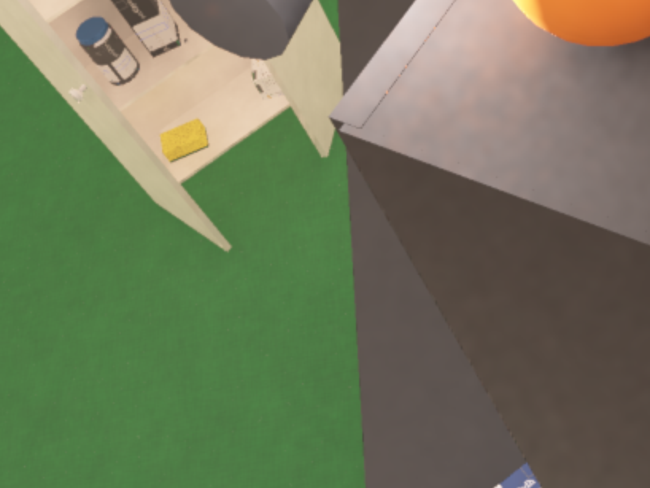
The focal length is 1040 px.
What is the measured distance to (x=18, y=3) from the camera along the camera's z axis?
1690 millimetres

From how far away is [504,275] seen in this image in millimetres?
396

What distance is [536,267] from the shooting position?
14.61 inches

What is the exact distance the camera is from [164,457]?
205.0cm

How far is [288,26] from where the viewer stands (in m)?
0.701

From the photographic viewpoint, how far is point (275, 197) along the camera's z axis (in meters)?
2.304

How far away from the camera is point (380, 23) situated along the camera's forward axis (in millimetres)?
1285

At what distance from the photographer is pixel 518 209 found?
0.338 meters
